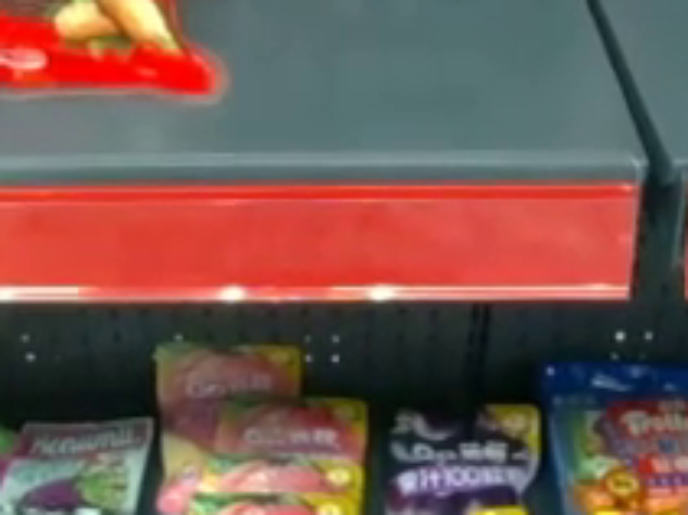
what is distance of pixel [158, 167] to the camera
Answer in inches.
15 in
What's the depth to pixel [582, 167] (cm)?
37 cm
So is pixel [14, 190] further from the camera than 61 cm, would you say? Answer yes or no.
no
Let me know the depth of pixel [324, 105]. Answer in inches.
16 in
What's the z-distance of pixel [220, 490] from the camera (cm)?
74 cm
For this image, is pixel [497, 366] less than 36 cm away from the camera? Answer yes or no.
no
